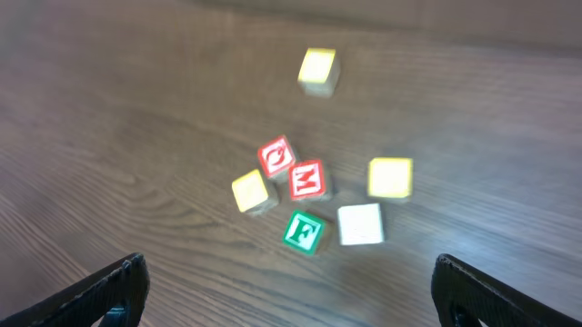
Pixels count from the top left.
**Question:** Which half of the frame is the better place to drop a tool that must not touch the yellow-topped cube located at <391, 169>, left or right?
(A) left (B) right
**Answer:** (A) left

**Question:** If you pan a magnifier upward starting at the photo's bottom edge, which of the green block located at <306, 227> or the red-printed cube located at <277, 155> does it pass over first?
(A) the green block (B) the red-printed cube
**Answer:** (A) the green block

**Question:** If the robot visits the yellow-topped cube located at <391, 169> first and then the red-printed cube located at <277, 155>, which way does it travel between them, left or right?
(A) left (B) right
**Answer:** (A) left

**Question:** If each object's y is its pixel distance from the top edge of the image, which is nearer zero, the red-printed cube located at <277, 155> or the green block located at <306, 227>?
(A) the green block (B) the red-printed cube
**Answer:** (B) the red-printed cube

